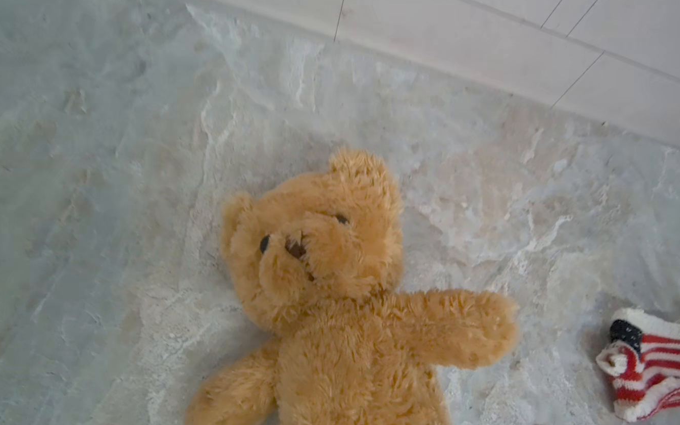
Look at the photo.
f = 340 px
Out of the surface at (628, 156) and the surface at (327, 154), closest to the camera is the surface at (327, 154).
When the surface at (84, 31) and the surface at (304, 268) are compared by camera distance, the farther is the surface at (84, 31).
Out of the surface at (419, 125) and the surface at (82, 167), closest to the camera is the surface at (82, 167).
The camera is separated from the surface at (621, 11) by 408 millimetres.
